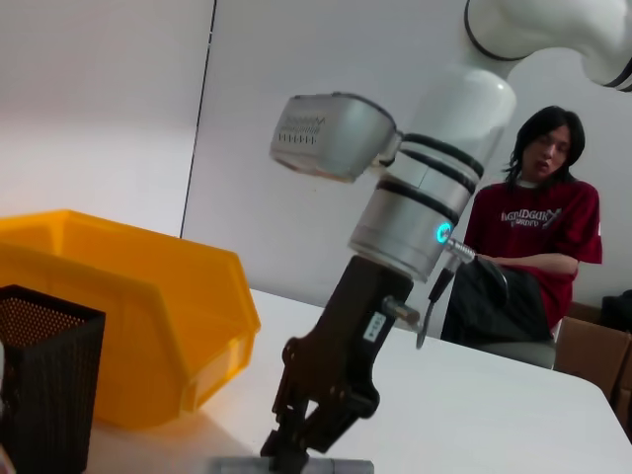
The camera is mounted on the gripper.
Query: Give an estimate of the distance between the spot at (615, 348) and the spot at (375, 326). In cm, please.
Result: That's roughly 259.3 cm.
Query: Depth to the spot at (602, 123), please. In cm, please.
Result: I'd estimate 270.7 cm.
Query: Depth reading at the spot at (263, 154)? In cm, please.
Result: Close to 84.9 cm.
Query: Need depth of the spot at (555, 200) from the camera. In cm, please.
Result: Somewhere near 226.5 cm.
